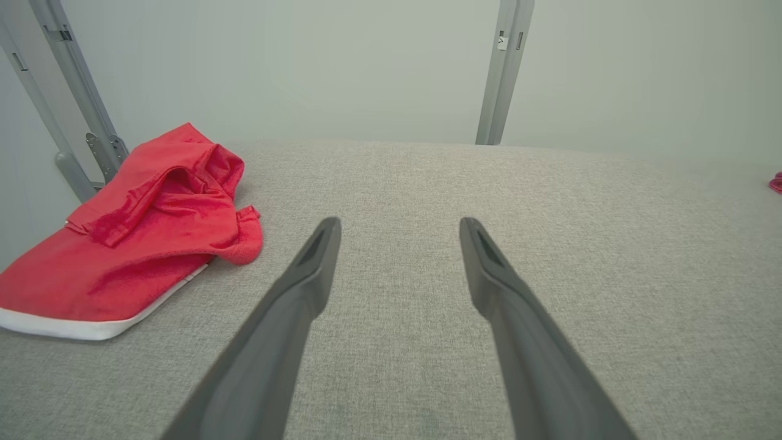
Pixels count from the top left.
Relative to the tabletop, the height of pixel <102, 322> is 0.016 m.
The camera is 0.184 m above the tabletop.
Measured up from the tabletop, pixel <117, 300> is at 0.022 m.
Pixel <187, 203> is 0.025 m above the tabletop.
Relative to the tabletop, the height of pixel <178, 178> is 0.041 m.
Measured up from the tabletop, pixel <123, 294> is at 0.023 m.
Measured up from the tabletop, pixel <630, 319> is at 0.000 m.
